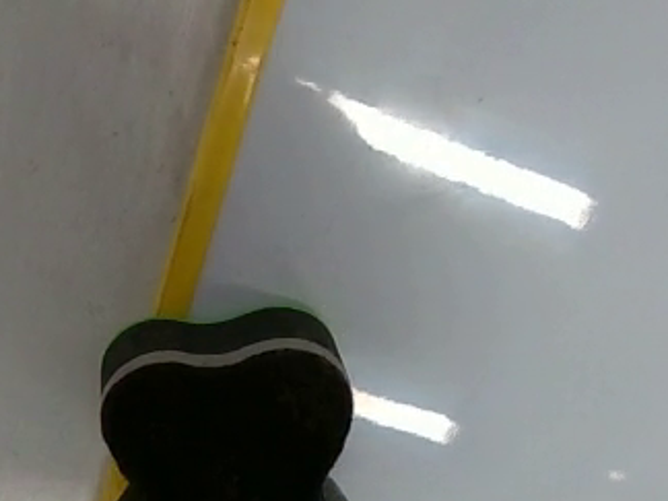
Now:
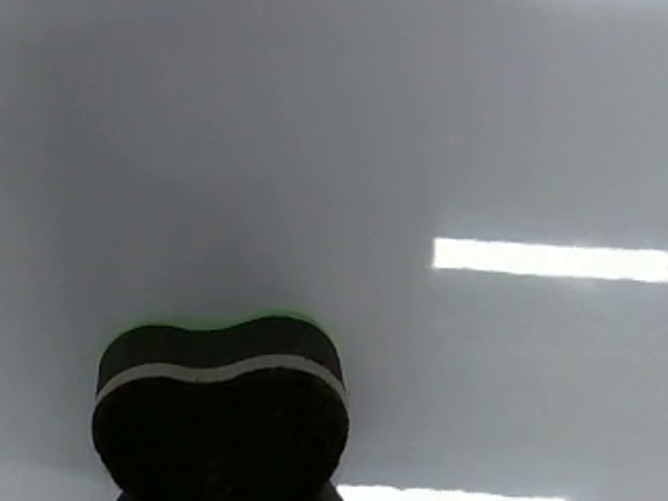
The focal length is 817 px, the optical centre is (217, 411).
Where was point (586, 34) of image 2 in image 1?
out of view
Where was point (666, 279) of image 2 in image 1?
out of view
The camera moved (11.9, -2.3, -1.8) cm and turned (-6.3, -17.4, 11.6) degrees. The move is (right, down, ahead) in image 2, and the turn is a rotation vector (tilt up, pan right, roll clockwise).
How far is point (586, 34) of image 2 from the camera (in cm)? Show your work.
Match in image 1: out of view, so can't triangulate
Estimated depth ~ 10.3 cm
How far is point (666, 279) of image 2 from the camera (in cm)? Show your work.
Match in image 1: out of view, so can't triangulate
Estimated depth ~ 11.9 cm
